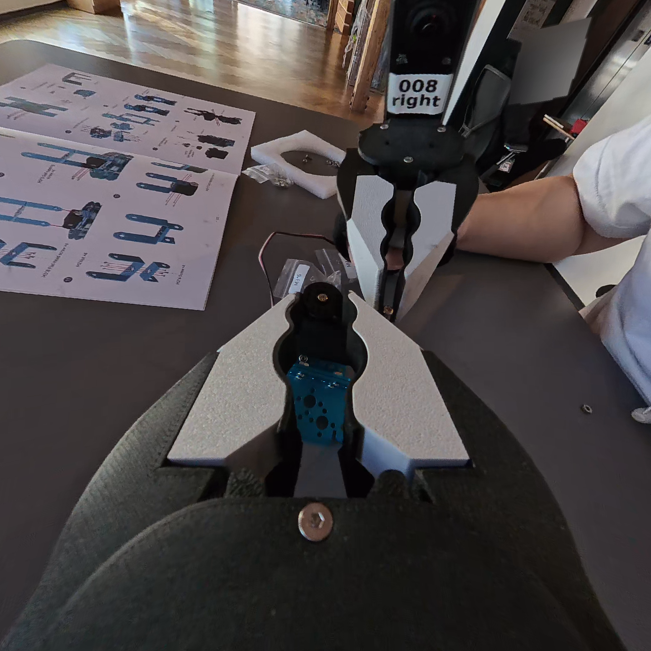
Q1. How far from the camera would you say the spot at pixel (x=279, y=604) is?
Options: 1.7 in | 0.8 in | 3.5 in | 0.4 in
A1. 1.7 in

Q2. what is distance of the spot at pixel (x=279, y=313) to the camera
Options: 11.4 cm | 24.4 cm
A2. 11.4 cm

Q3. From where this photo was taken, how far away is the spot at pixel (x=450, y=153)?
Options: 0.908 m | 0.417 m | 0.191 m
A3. 0.191 m

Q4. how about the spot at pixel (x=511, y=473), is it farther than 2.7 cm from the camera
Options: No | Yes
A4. Yes

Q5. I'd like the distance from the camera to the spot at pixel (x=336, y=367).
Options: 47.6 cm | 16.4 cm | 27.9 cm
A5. 16.4 cm

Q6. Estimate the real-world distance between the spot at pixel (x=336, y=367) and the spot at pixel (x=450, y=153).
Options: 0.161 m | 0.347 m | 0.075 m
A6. 0.161 m

